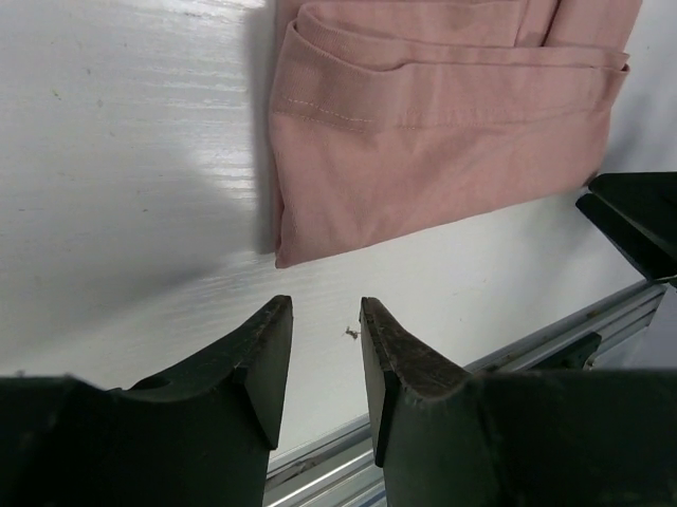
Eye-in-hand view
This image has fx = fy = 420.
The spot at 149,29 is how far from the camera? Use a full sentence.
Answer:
The camera is separated from the spot at 149,29 by 11.9cm.
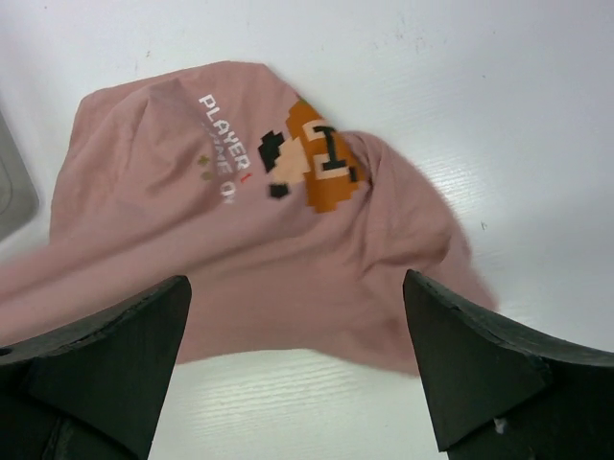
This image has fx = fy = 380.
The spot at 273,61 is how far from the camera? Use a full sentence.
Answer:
The camera is separated from the spot at 273,61 by 35.5cm.
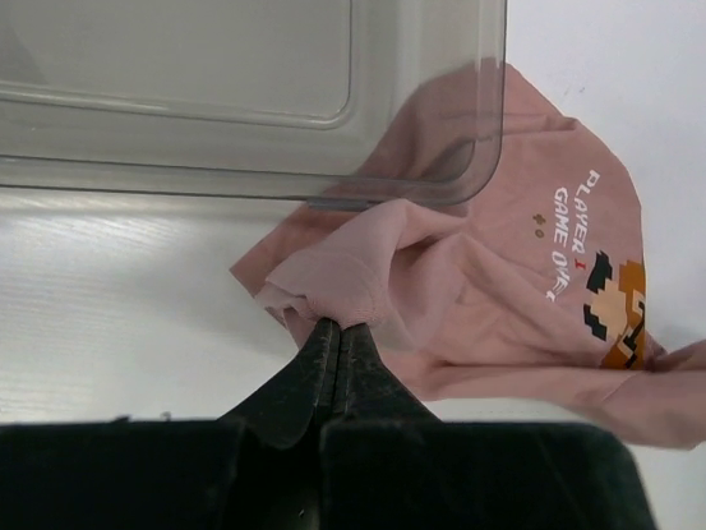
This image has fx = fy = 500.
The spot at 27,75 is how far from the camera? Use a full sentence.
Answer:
The camera is separated from the spot at 27,75 by 29.7cm.
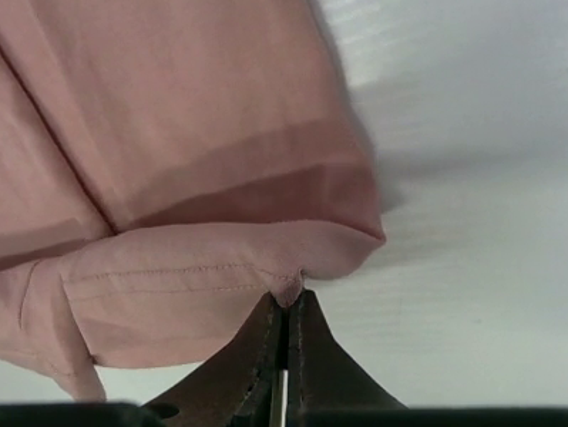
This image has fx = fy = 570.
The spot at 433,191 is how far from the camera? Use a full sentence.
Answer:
The camera is separated from the spot at 433,191 by 17.2cm.
